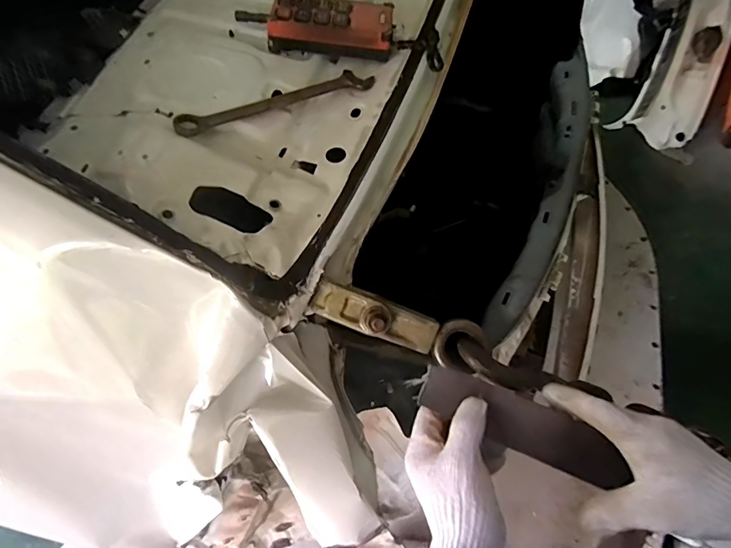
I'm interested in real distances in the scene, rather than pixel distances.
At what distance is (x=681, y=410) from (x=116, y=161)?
247.0 centimetres

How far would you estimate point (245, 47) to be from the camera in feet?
1.973

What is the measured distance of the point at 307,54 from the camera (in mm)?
620

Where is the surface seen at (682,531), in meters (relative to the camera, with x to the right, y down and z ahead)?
(0.242, 0.196, 0.347)

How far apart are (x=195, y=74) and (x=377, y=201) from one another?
27.4cm

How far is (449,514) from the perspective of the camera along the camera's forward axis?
36.5cm

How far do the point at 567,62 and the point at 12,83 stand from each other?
57.49 inches

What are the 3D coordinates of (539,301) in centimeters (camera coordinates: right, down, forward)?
(33.3, 5.3, 87.4)

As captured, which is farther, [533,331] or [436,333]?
[533,331]

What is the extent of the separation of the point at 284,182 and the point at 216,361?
0.211m

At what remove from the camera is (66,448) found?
54.6 cm

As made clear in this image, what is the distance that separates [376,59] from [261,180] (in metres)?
0.248

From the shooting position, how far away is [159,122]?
50.5 centimetres

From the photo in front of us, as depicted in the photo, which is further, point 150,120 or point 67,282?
point 150,120

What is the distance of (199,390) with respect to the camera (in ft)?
1.473

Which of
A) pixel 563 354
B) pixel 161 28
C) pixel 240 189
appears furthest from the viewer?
pixel 563 354

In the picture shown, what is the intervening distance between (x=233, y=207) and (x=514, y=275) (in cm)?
59.2

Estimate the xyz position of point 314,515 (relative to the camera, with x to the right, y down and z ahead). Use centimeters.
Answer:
(-4.8, 22.7, 42.8)

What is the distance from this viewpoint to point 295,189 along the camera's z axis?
0.519 m

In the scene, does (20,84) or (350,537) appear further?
(20,84)

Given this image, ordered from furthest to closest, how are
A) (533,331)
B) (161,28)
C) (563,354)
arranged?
(533,331) → (563,354) → (161,28)

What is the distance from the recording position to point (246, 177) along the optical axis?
19.64 inches

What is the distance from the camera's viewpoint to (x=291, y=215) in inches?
19.78
